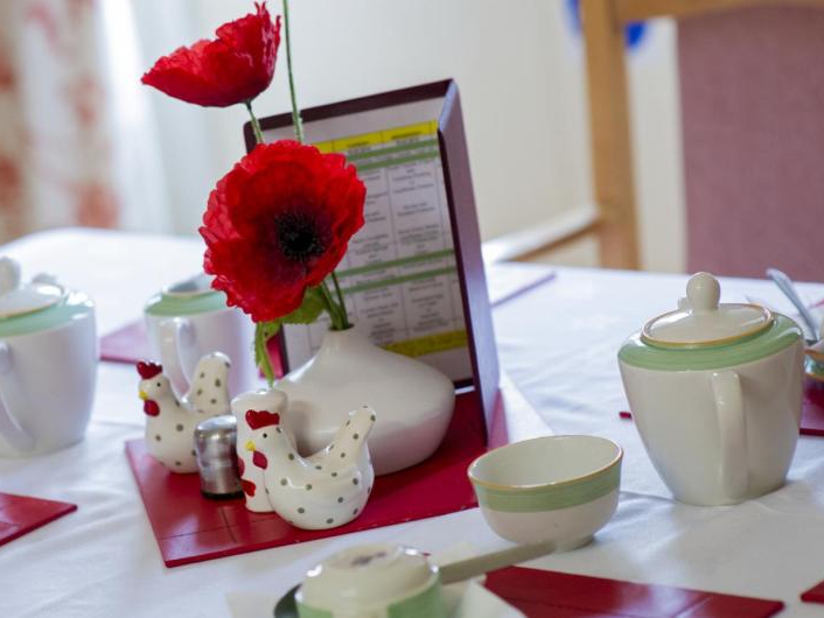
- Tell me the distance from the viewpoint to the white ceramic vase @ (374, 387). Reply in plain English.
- Measured from the camera, the white ceramic vase @ (374, 387) is 161.5 centimeters away.
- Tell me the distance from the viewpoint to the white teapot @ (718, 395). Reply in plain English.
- Measured from the camera, the white teapot @ (718, 395) is 143.9 centimeters away.
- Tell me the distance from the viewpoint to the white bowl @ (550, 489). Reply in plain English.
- Measured from the camera, the white bowl @ (550, 489) is 142.4 centimeters away.
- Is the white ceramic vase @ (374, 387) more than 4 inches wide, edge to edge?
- yes
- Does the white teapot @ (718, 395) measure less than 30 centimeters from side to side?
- yes
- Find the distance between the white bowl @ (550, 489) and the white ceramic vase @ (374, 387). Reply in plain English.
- The real-world distance between the white bowl @ (550, 489) and the white ceramic vase @ (374, 387) is approximately 22.4 centimeters.
